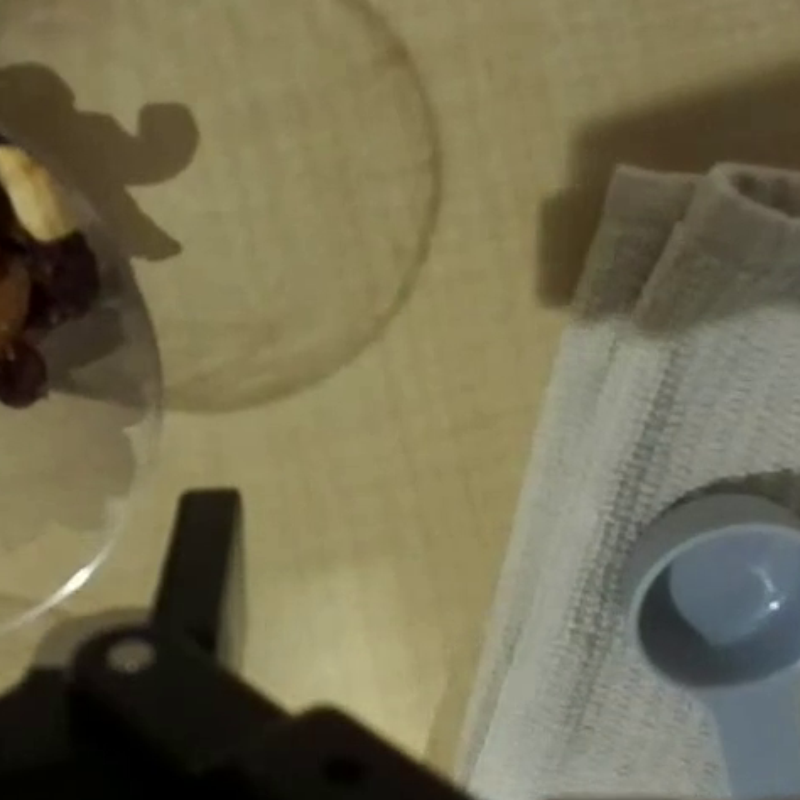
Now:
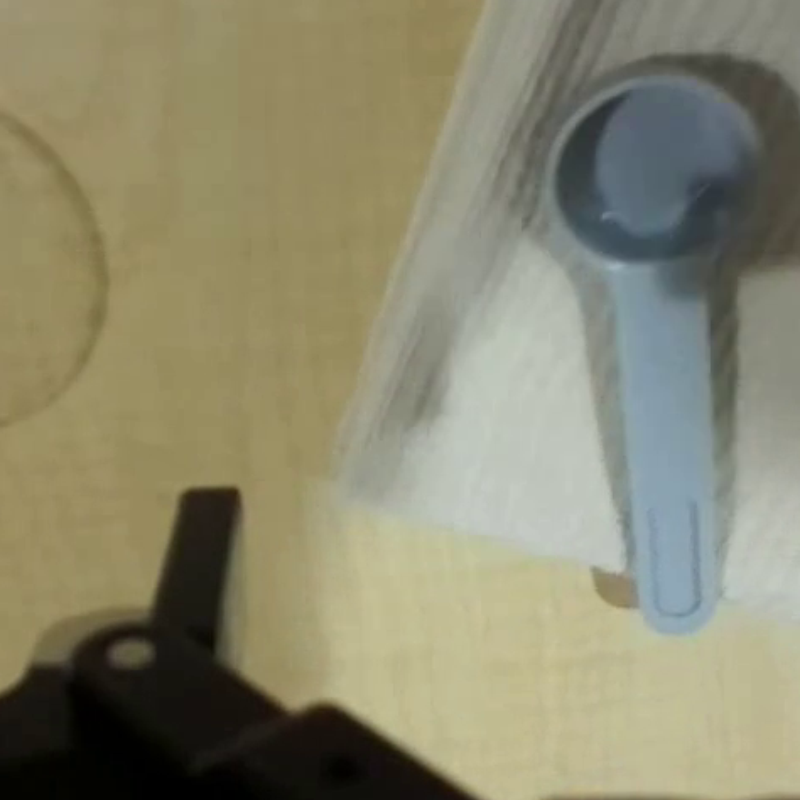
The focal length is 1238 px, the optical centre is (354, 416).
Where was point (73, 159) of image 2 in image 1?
hidden
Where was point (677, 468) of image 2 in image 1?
out of view
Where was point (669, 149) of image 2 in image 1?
[736, 567]
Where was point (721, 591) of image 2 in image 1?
out of view
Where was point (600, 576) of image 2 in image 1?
out of view
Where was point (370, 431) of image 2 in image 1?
out of view
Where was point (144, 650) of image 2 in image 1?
on the gripper
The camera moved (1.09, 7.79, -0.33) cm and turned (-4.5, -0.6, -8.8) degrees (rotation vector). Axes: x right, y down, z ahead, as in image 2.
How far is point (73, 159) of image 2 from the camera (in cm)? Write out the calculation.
Same point in image 1: hidden, so can't triangulate
Depth ~ 27.7 cm
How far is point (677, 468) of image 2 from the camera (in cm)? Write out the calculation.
Same point in image 1: out of view, so can't triangulate
Depth ~ 29.0 cm
